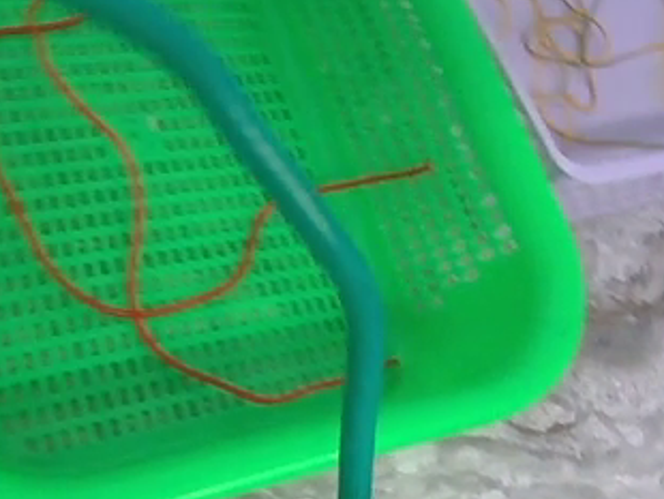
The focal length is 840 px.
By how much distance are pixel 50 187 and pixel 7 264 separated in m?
0.042

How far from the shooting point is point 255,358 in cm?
36.8

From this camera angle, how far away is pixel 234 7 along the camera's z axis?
46.5cm

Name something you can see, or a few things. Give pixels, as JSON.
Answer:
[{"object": "red-orange cable", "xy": [140, 208]}, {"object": "dark teal cable", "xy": [292, 189]}]

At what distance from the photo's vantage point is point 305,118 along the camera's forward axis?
0.444 metres

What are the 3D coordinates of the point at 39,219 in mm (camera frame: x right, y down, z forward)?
(-126, -13, 365)

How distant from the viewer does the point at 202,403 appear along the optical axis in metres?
0.349

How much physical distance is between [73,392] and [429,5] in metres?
0.228

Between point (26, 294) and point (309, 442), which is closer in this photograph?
point (309, 442)

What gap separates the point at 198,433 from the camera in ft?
1.118

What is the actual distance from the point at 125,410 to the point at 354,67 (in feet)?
0.664

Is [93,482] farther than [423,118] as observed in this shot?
No

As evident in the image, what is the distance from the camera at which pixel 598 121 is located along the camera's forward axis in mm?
526

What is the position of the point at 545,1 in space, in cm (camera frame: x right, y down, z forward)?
(13.6, -15.8, 56.2)

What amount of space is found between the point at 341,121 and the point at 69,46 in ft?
0.449

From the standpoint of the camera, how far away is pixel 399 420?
0.891ft

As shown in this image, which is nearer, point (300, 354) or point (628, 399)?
point (300, 354)

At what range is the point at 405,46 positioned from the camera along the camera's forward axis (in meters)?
0.398
